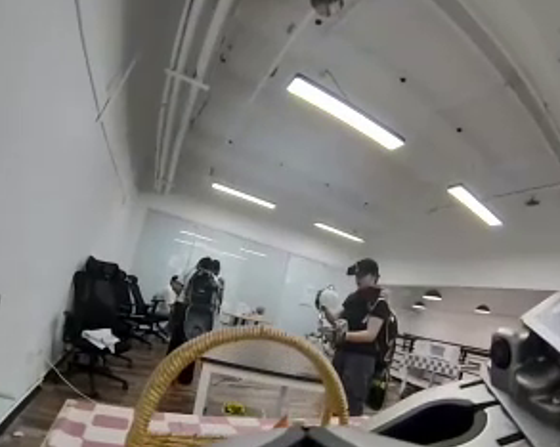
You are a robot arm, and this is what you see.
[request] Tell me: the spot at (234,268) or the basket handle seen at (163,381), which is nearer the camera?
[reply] That's the basket handle seen at (163,381).
